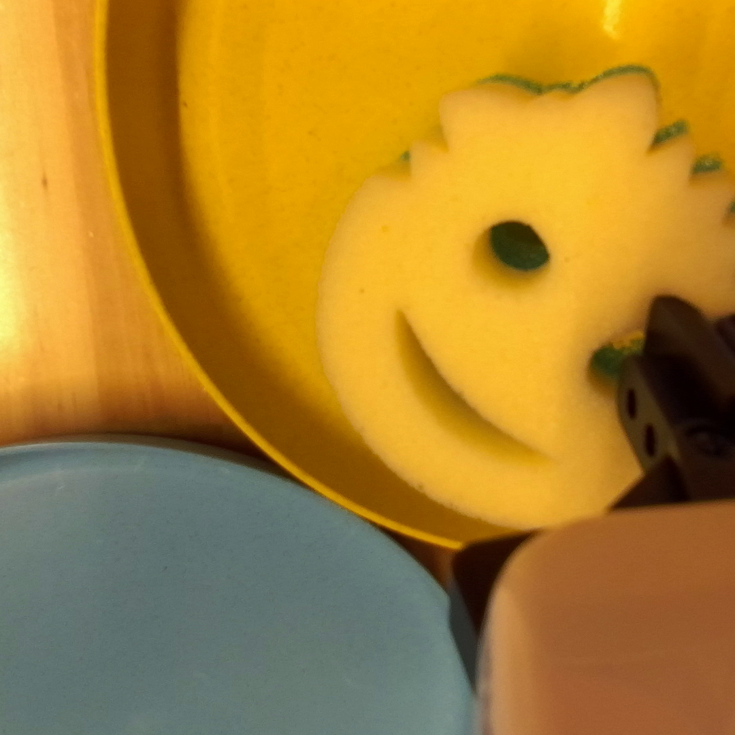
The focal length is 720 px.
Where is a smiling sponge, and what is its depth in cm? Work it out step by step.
Location: (493, 329)
Edge pixels: (381, 459), (684, 133)
Size in pixels = sqrt((684 - 381)^2 + (459 - 133)^2) = 445 px
Physical size: about 9.4 cm
Distance = focal length * physical size / size in pixels = 720 * 9.4 / 445 = 15.2 cm
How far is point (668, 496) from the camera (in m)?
0.106
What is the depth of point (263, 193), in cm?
19.5
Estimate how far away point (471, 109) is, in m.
0.141
